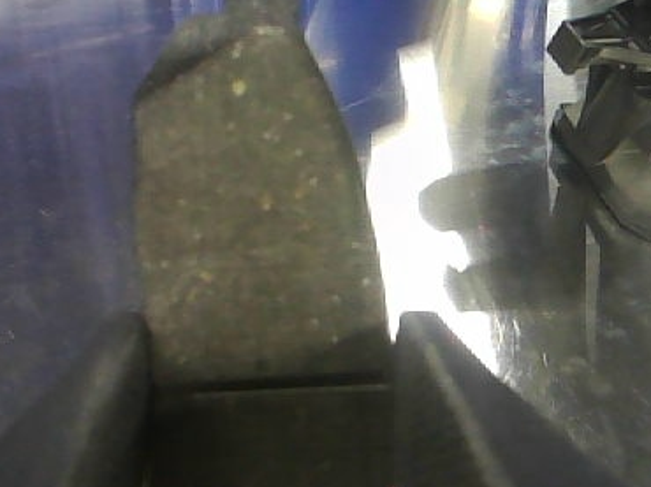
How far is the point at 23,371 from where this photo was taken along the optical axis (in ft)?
1.12

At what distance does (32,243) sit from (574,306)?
0.26 m

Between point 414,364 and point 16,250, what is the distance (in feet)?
1.02

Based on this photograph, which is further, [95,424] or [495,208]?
[495,208]

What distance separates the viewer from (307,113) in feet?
0.37

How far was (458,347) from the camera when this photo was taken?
10.8 cm

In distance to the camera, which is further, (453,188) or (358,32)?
(358,32)

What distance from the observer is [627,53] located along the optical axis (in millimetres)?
422

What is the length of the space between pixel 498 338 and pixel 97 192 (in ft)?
0.66

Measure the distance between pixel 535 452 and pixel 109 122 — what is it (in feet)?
1.32

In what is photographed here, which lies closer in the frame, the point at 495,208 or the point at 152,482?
the point at 152,482

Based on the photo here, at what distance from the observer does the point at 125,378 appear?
10.1 cm

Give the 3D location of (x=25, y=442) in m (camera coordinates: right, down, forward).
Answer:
(-0.029, 0.019, 0.084)

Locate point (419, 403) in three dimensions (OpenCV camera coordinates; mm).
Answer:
(11, 18, 103)

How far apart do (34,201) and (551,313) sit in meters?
0.25

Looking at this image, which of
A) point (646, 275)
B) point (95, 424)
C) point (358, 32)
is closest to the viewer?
point (95, 424)

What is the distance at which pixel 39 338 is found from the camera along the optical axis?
0.35 m

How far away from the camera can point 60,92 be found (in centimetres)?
46.2

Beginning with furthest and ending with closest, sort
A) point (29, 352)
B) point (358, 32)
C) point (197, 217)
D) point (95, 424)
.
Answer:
1. point (358, 32)
2. point (29, 352)
3. point (197, 217)
4. point (95, 424)

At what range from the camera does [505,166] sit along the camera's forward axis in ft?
1.62

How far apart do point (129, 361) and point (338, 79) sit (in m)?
0.44

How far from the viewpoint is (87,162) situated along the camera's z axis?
16.84 inches

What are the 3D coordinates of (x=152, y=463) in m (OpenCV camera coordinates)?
(-0.022, 0.028, 0.113)
